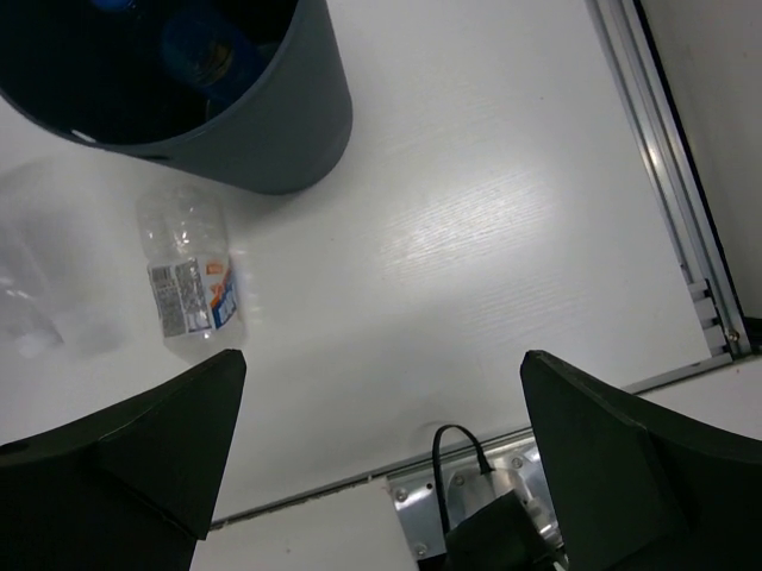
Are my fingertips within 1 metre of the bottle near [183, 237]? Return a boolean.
True

